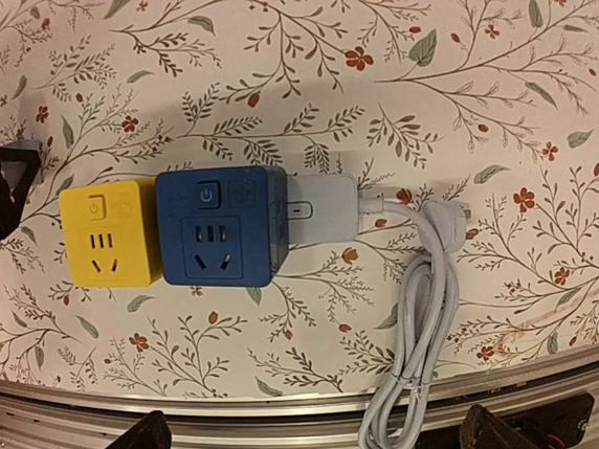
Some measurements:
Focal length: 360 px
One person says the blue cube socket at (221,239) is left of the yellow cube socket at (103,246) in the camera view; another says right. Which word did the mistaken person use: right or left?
left
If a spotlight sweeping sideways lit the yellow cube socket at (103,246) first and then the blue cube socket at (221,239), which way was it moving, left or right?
right
